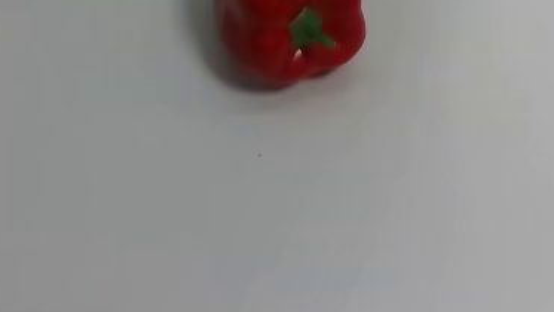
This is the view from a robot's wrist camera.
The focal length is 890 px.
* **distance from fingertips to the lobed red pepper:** 30 centimeters
